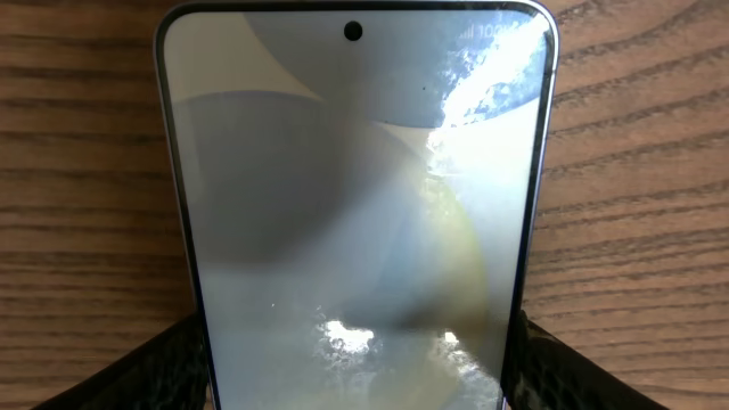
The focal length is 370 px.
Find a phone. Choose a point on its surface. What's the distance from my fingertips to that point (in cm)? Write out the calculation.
Where the fingertips would meet: at (361, 336), depth ≈ 9.5 cm
Phone: at (358, 109), depth ≈ 6.7 cm
Forward = object depth - fingertip depth = 6.7 - 9.5 = -2.8 cm
Right of the fingertips ≈ 0.0 cm
Down from the fingertips ≈ -5.1 cm
Distance = √(forward² + right² + down²) = √((-2.8)² + 0.0² + (-5.1)²) = 5.8 cm
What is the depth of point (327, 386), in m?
0.09
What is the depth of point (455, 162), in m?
0.07
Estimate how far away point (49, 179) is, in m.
0.08
